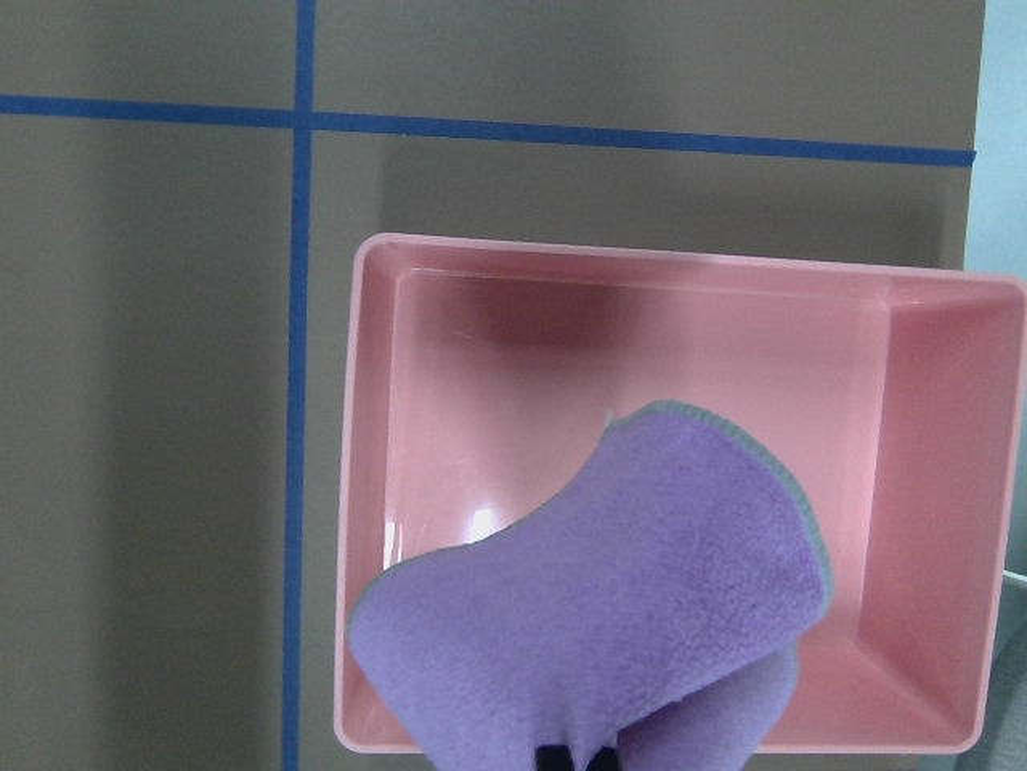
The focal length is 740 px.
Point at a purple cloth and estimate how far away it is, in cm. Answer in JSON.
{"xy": [604, 569], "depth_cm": 19.1}
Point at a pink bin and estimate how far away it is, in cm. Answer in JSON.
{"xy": [498, 354], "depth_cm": 43.8}
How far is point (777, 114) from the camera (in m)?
0.441
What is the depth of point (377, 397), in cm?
39.7
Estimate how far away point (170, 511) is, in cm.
43.7
